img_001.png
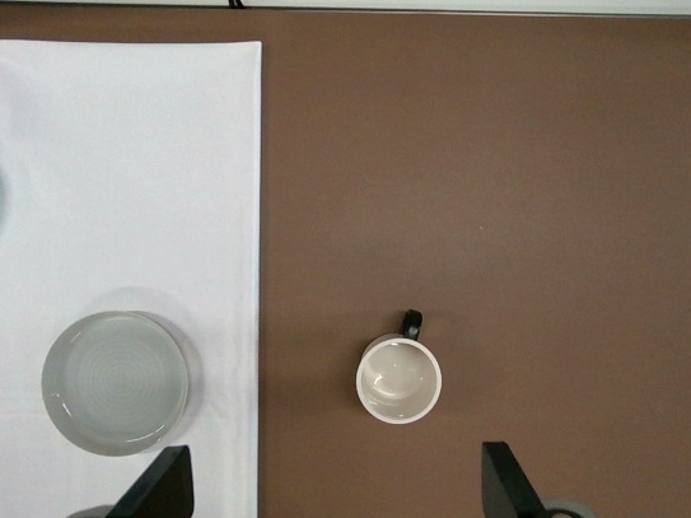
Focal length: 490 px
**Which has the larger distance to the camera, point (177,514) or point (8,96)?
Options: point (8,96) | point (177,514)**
point (8,96)

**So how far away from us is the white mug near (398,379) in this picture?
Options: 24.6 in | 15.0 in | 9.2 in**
24.6 in

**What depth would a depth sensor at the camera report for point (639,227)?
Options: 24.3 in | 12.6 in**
24.3 in

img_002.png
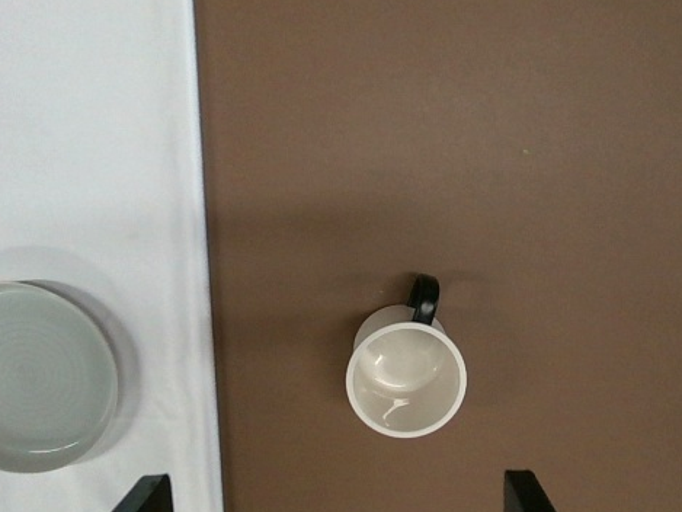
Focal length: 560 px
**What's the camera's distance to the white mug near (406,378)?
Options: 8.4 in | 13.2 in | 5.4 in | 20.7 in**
20.7 in

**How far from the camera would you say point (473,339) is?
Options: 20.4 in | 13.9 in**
20.4 in

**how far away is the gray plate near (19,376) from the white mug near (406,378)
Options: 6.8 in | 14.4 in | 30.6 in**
14.4 in

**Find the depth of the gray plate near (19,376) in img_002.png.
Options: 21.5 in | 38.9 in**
21.5 in

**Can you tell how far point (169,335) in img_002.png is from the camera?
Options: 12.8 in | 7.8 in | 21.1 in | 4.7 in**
21.1 in

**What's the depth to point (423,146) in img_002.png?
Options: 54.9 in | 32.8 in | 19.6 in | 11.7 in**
19.6 in

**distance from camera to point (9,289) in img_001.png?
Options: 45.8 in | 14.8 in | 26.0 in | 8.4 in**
26.0 in

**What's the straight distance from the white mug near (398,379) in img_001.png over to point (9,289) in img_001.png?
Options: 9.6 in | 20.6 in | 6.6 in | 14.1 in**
20.6 in

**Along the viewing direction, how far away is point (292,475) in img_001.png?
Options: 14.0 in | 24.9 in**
24.9 in

